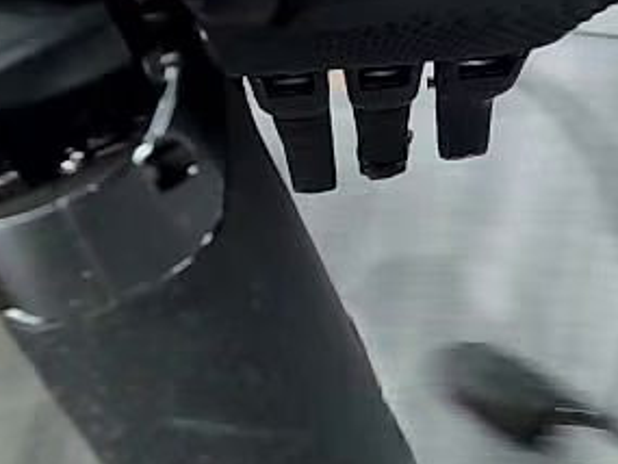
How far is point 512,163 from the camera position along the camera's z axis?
0.61m

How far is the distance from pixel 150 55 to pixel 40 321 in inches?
1.13

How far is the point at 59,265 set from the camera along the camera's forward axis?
0.203 ft

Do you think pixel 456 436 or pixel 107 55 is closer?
pixel 107 55

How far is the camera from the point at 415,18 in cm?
6.6

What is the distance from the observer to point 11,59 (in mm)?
62

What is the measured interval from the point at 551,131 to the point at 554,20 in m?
0.58

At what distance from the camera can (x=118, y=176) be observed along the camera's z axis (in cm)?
6.1

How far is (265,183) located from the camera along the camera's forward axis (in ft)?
0.25

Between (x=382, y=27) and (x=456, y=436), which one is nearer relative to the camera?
(x=382, y=27)

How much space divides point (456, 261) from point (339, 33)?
55.4 cm

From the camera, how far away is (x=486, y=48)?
0.07 metres

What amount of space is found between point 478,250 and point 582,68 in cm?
19.8

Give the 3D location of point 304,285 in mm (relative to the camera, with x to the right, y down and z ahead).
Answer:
(-1, 7, 81)

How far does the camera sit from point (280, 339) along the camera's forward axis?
3.05 inches

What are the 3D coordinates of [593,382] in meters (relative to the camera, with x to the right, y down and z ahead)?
(0.241, 0.128, 0.555)

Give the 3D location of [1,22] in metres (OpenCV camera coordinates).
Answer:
(-0.029, -0.019, 0.061)

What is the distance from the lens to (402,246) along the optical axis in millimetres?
619

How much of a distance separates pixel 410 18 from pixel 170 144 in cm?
2.7

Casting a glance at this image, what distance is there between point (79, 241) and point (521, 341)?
1.848 ft
